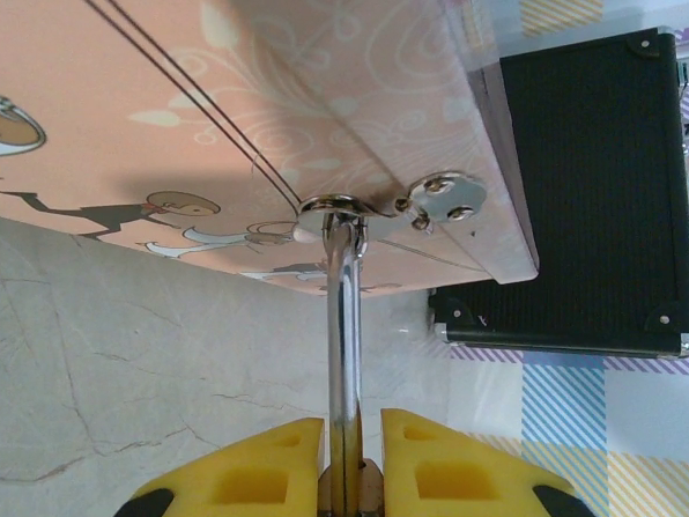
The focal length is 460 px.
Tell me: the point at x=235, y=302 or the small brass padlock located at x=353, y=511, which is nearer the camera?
The small brass padlock located at x=353, y=511
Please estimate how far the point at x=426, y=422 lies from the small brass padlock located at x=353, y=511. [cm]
Approx. 2.1 cm
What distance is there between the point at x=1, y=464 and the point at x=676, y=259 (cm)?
Approx. 42.4 cm
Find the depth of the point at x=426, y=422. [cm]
Approx. 8.3 cm
